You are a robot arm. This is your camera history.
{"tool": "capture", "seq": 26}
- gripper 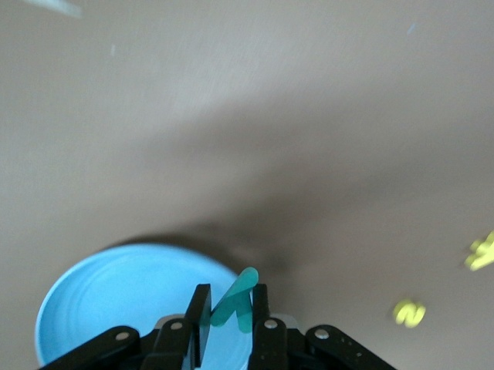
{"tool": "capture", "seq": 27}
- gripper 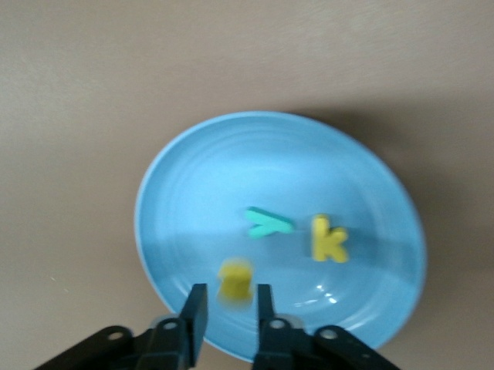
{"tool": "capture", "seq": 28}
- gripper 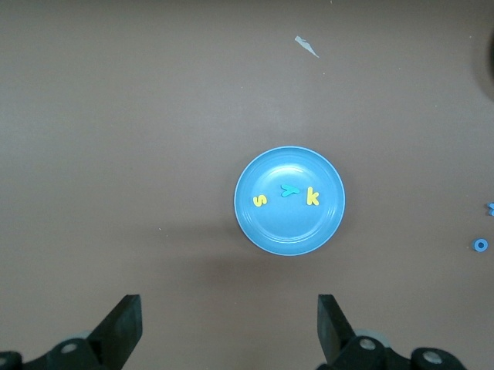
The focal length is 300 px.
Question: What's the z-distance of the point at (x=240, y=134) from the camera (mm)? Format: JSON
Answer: {"value_mm": 547}

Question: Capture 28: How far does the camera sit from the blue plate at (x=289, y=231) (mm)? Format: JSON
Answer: {"value_mm": 553}

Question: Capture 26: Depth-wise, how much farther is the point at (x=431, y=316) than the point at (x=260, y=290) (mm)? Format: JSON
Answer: {"value_mm": 133}

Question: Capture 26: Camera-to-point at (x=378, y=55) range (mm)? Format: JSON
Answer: {"value_mm": 221}

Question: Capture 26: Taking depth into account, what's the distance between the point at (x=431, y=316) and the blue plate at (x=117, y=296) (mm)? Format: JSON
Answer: {"value_mm": 293}

